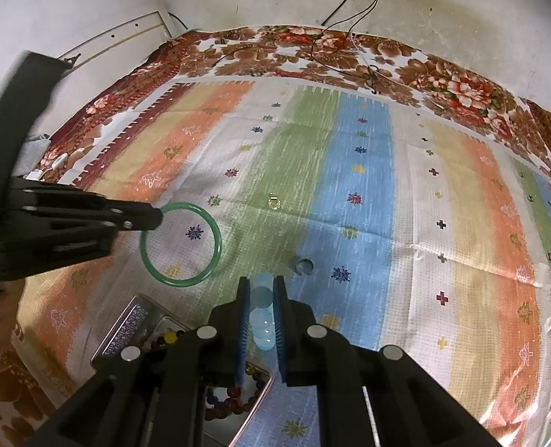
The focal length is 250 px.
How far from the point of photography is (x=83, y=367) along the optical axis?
0.625ft

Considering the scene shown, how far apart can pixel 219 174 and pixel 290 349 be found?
0.336m

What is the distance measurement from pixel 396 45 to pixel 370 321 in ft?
3.040

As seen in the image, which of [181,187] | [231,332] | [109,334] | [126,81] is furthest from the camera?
[126,81]

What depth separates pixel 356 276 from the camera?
0.271 metres

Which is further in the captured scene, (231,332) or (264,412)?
(264,412)

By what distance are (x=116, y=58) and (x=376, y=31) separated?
105.8 centimetres

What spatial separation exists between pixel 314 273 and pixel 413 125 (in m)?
0.429

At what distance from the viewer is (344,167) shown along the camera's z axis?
374 millimetres

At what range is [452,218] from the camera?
1.022ft

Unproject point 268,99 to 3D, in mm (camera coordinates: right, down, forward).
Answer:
(-14, -285, 516)

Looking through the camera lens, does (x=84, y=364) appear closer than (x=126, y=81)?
Yes

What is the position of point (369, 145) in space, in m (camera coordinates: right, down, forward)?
(0.172, -0.140, 0.410)

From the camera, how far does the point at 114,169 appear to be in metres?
0.401

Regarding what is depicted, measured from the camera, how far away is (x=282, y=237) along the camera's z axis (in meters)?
0.305

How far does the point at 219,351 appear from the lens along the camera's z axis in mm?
73

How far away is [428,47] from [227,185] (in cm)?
95.0

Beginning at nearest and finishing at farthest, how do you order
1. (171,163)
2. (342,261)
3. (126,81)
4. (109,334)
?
(109,334) < (342,261) < (171,163) < (126,81)

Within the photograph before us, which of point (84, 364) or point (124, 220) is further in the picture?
point (84, 364)

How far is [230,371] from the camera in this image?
0.215 ft

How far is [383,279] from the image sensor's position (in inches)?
10.48

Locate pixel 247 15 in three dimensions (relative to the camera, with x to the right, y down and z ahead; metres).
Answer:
(-0.109, -0.925, 0.793)

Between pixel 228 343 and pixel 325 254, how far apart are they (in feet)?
0.745
